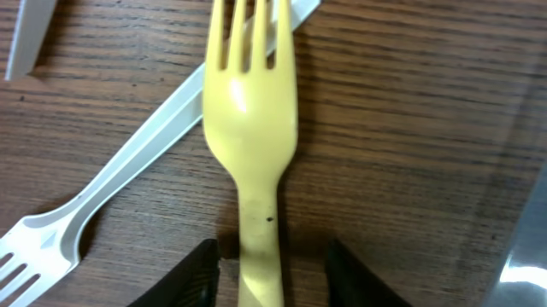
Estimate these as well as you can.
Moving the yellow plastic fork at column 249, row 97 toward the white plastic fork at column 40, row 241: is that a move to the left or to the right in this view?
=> Left.
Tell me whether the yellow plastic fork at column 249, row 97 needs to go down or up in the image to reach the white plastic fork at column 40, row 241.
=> Down.
